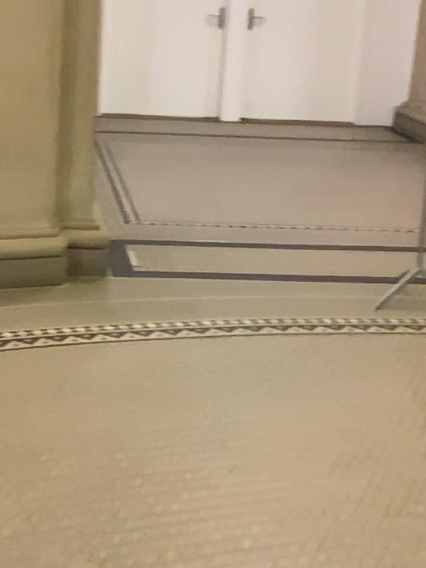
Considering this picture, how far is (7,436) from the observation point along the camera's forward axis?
337 cm

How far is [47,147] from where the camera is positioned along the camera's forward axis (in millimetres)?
4848

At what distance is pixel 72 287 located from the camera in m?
4.86

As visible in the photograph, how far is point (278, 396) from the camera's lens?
387cm

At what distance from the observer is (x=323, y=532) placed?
2.98 meters

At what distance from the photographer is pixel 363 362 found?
4.28m

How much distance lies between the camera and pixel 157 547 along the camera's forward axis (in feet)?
9.29

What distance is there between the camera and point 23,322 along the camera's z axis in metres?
4.39
